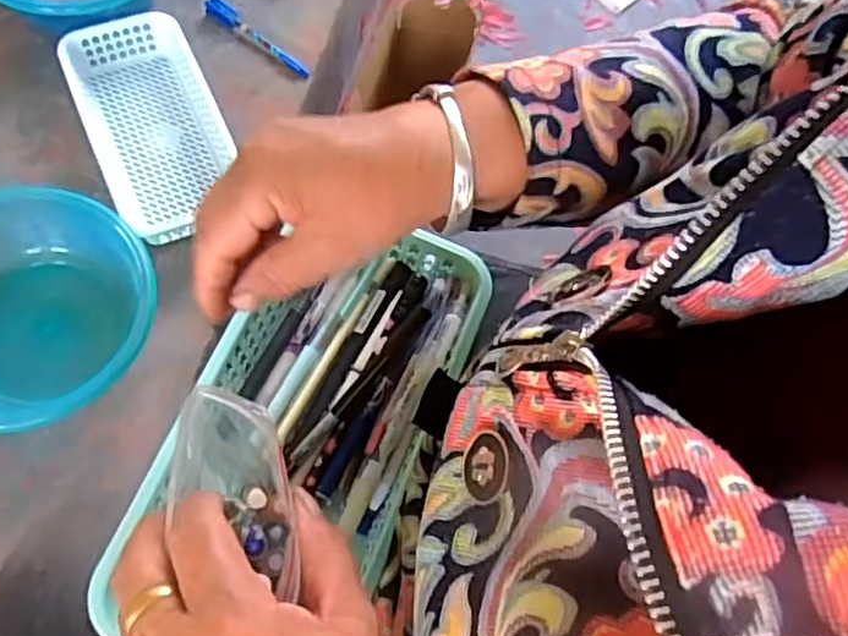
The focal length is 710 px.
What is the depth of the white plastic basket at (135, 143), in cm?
76.2
